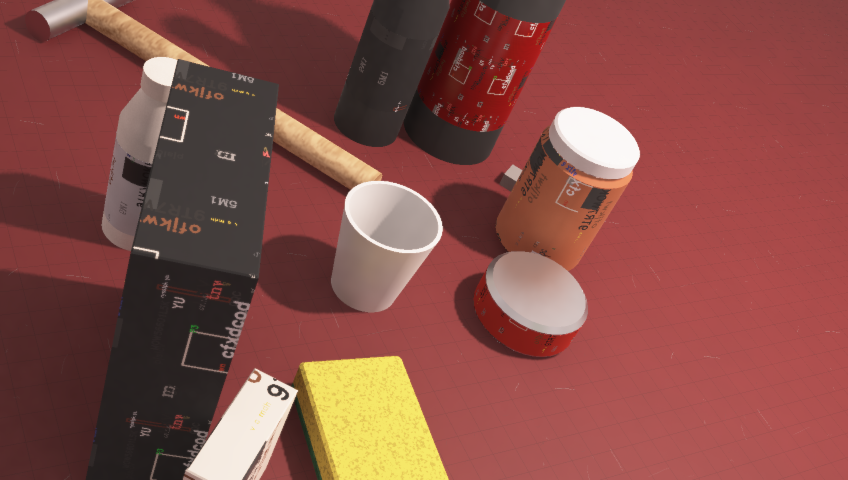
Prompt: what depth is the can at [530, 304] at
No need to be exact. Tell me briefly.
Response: The camera depth at the can at [530, 304] is 73 cm.

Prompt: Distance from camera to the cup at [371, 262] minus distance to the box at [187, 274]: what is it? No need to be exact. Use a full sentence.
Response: Along the depth axis, the cup at [371, 262] lies beyond the box at [187, 274] by 24 cm.

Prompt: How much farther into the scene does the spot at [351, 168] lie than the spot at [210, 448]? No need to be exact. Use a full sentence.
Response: The distance from the camera to the spot at [351, 168] exceeds that to the spot at [210, 448] by 30 cm.

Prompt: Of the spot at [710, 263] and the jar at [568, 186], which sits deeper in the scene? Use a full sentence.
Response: Depth comparison of the spot at [710, 263] and the jar at [568, 186]: the farther is the spot at [710, 263].

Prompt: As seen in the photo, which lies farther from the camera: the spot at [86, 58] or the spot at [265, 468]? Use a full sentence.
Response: Of the spot at [86, 58] and the spot at [265, 468], the one farther from the camera is the spot at [86, 58].

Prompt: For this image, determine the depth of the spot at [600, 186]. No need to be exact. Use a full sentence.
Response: Relative to the camera, the spot at [600, 186] sits at a depth of 75 cm.

